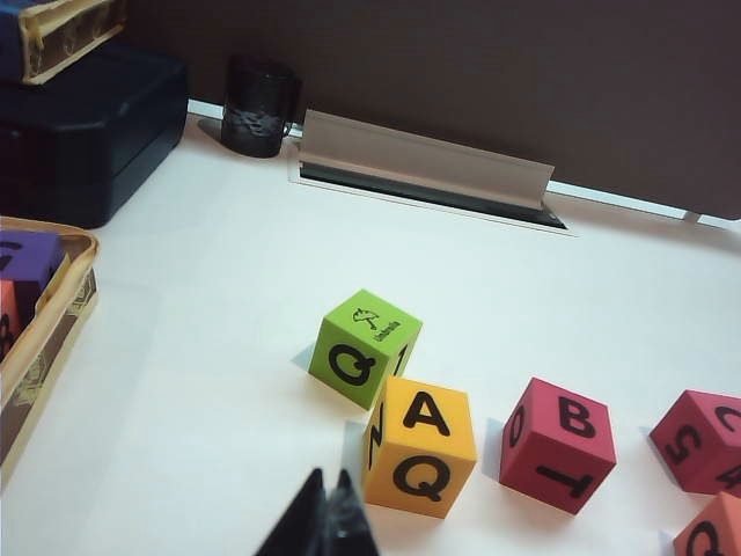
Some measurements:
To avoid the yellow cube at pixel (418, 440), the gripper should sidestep left.
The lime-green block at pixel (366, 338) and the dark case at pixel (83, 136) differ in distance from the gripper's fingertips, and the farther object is the dark case.
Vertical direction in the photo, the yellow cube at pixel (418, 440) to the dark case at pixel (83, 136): up.
